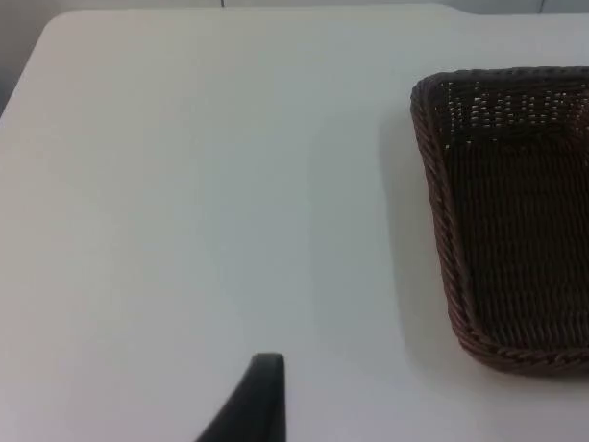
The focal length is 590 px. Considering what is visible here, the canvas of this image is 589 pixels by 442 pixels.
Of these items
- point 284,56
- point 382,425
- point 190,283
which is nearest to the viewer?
point 382,425

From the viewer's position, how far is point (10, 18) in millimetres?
757

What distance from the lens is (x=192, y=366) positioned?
437 millimetres

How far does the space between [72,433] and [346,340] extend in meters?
0.20

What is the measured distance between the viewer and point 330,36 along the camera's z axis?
72.6 centimetres

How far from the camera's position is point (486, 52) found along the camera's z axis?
2.278ft

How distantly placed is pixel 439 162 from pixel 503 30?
33.7 centimetres

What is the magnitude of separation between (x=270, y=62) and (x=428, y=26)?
0.673ft

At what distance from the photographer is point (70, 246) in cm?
51.7

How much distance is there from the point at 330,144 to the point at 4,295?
1.062ft

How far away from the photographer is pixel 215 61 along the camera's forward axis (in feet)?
2.28

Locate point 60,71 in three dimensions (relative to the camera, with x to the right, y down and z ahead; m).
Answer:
(-0.270, -0.172, 0.691)

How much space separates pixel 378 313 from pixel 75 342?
0.23m

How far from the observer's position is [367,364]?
1.424ft

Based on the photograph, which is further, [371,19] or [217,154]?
[371,19]

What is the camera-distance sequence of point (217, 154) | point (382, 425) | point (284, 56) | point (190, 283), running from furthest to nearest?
point (284, 56) → point (217, 154) → point (190, 283) → point (382, 425)

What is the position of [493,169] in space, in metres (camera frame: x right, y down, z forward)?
(0.185, -0.048, 0.551)

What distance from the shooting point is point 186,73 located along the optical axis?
68.3 cm

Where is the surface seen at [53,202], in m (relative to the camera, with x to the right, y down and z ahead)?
(-0.223, -0.017, 0.552)

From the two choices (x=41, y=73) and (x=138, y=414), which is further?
(x=41, y=73)

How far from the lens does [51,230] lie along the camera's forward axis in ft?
1.74

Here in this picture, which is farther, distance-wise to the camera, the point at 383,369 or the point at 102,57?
the point at 102,57

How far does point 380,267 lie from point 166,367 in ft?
0.62
